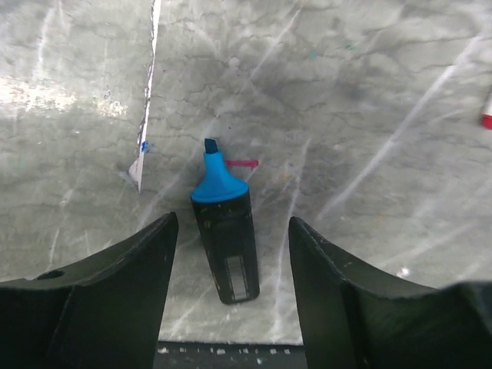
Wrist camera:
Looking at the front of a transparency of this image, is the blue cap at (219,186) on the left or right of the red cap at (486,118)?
left
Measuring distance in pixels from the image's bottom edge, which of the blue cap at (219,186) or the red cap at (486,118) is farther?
the red cap
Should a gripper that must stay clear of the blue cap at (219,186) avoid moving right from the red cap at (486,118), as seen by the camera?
no
